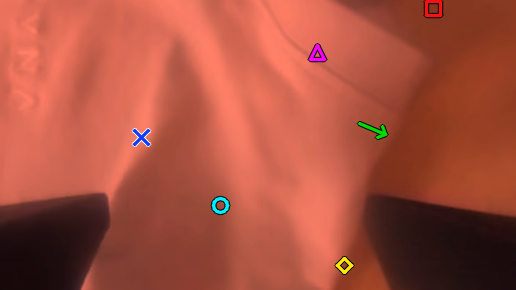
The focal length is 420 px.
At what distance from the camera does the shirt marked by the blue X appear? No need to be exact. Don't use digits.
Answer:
Six inches.
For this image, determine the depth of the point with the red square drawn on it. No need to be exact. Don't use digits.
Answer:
Six inches.
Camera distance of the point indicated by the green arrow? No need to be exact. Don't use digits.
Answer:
Six inches.
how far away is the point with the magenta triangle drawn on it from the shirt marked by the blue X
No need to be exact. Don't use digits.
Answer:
Three inches.
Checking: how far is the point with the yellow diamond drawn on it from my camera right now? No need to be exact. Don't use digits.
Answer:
Six inches.
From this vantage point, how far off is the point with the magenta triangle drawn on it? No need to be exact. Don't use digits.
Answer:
Six inches.
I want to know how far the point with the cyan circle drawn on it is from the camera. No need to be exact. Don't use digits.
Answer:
Six inches.
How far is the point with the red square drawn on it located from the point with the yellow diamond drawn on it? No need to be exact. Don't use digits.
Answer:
Four inches.
